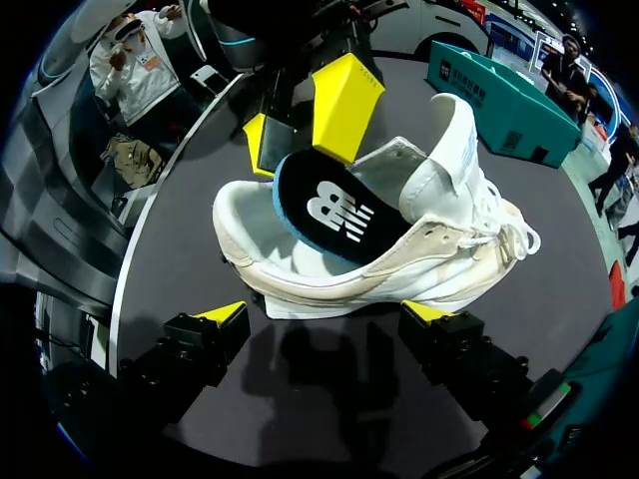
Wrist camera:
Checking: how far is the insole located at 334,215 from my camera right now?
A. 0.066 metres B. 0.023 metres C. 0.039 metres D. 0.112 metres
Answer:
D
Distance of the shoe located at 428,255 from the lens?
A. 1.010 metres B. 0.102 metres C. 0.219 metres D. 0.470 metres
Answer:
B
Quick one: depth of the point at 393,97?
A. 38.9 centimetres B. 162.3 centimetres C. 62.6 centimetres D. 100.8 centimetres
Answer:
A
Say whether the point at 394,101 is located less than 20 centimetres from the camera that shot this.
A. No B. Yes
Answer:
A
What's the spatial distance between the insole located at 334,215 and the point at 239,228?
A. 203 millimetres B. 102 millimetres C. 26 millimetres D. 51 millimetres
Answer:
D
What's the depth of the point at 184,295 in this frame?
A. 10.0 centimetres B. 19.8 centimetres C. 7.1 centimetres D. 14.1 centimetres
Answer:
B
